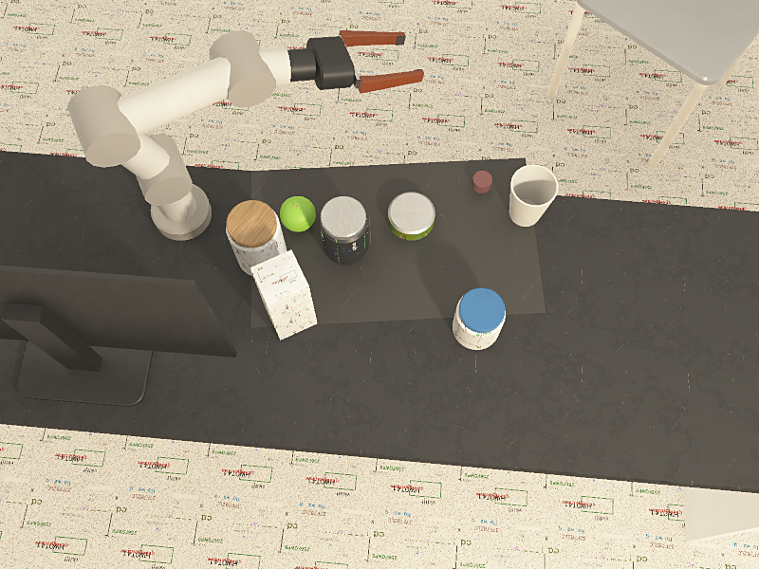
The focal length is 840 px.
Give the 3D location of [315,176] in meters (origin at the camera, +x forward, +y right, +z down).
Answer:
(1.574, -0.120, -0.202)

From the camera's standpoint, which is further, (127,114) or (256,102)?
(256,102)

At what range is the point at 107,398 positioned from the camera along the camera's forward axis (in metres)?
1.414

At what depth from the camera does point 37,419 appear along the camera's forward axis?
4.632ft

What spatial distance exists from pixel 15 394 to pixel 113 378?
169 millimetres

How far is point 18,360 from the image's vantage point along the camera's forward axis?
1.448 meters

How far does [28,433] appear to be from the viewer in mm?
2251

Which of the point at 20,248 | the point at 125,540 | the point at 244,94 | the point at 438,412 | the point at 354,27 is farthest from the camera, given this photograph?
the point at 354,27

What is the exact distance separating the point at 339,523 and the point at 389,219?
3.264ft

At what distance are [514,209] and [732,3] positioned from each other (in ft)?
3.767

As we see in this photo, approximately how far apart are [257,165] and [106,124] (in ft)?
4.484

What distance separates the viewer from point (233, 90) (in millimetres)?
1284

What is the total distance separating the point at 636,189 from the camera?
250.8cm

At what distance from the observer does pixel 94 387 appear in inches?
55.94

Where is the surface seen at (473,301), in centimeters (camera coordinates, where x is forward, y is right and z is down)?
(137.5, 15.5, 2.7)

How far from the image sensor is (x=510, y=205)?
149.8 centimetres

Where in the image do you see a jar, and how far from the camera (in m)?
[478, 319], 1.363 m

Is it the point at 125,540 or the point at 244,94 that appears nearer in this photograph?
the point at 244,94
